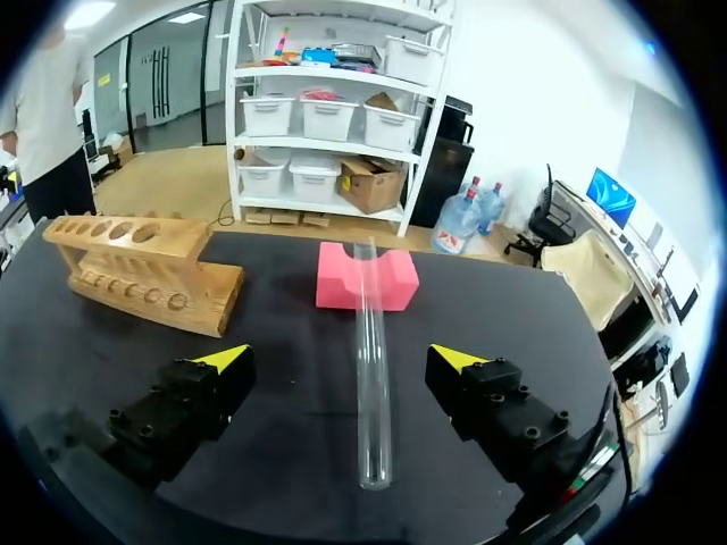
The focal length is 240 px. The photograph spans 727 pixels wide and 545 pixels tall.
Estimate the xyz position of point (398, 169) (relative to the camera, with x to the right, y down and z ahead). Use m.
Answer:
(0.310, -0.592, 1.393)

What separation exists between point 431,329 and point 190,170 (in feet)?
8.996

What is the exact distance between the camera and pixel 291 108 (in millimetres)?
1051

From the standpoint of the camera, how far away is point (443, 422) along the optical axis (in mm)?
139

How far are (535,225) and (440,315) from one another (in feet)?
5.682

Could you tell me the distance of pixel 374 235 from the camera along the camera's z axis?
5.197ft

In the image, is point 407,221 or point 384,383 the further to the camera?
point 407,221

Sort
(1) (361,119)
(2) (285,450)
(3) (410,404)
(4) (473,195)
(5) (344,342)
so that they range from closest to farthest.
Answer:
(2) (285,450) → (3) (410,404) → (5) (344,342) → (1) (361,119) → (4) (473,195)

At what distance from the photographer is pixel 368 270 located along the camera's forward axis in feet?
0.678

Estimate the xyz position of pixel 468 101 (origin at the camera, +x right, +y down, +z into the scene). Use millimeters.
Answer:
(890, -1208, 1305)

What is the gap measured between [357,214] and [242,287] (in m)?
1.333

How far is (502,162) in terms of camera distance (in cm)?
161.2

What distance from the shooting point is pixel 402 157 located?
4.040 ft

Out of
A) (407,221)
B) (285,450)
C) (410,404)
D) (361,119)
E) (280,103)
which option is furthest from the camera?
(407,221)

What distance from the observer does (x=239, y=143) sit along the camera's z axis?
1139mm

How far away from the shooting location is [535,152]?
4.811ft

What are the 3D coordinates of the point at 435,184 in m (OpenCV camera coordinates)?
(0.602, -0.553, 1.515)

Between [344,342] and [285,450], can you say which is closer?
[285,450]

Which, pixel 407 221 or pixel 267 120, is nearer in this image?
pixel 267 120

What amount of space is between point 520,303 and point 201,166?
2838mm

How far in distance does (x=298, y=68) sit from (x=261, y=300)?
1.230 meters

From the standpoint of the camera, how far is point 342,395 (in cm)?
14.9

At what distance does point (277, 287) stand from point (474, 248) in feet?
5.880
